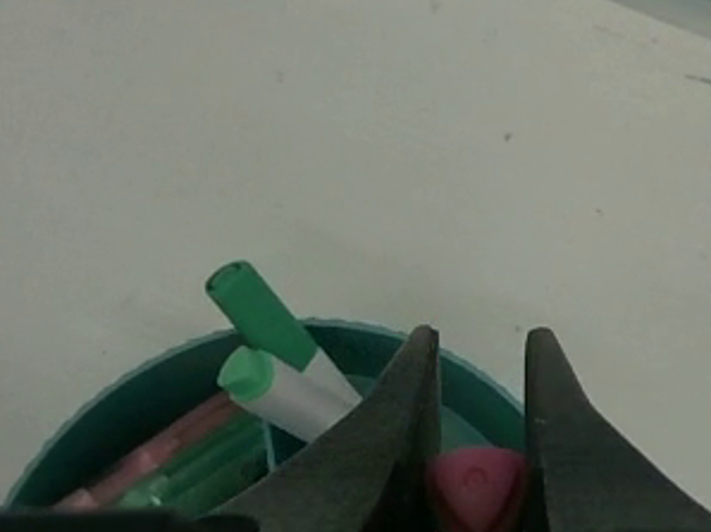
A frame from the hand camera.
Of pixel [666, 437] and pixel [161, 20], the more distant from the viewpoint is pixel [161, 20].
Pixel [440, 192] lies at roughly 34.8 cm from the camera.
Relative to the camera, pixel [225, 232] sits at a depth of 34.7 cm.
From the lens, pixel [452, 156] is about 35.1 cm away.
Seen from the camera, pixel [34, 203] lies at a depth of 35.3 cm.
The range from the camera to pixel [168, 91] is 36.3 cm.
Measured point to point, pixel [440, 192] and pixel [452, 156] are 1.5 cm apart.
